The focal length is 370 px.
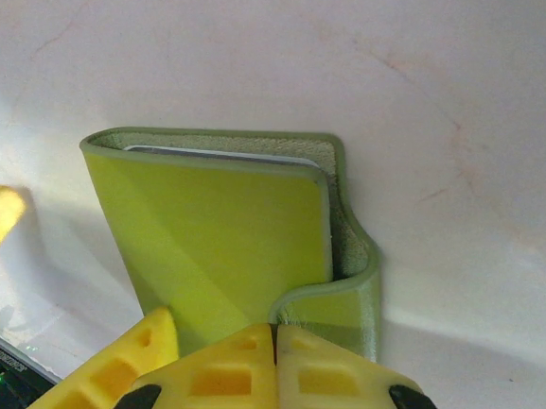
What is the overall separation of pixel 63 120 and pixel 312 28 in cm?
9.8

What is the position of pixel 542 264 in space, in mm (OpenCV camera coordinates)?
(53, 12, 73)

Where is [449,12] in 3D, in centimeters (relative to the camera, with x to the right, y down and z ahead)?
(2.9, -3.2, 6.2)

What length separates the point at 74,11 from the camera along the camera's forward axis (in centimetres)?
10.3

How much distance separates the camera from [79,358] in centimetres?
24.6

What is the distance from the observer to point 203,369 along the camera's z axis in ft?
0.231

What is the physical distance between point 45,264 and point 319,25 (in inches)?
7.61

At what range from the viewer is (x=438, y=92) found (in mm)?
68

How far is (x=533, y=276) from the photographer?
75 mm

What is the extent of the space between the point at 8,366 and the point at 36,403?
1.064 ft

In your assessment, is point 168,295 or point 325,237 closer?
point 325,237

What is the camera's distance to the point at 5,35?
0.123 m

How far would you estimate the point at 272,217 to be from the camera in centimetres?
8.3

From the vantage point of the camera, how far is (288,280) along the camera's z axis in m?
0.092

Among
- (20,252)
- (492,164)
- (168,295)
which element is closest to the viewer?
(492,164)

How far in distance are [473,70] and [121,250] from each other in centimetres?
10.8

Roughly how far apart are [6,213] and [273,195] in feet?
0.484

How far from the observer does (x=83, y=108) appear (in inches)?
4.72

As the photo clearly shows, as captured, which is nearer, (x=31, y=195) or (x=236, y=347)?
(x=236, y=347)

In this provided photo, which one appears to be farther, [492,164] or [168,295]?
[168,295]

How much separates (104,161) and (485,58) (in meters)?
0.090

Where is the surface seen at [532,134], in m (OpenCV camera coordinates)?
(0.045, -0.012, 0.064)

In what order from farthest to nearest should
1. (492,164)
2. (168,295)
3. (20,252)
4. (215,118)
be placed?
(20,252), (168,295), (215,118), (492,164)
